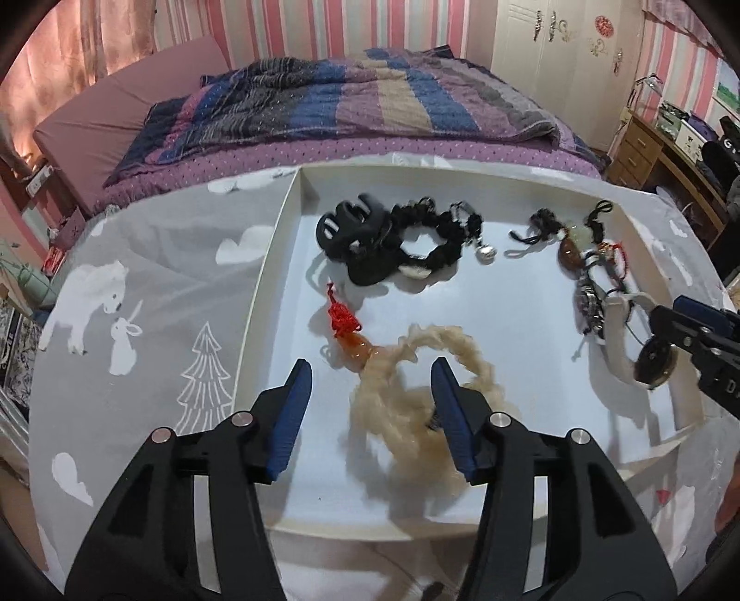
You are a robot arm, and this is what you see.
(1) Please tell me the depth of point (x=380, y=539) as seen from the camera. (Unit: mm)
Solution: 103 mm
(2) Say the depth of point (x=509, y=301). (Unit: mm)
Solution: 179 mm
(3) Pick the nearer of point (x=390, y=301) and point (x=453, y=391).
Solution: point (x=453, y=391)
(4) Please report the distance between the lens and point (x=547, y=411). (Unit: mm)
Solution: 137 mm
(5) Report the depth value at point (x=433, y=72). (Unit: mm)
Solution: 1254 mm
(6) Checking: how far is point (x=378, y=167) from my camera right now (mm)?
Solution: 210 mm
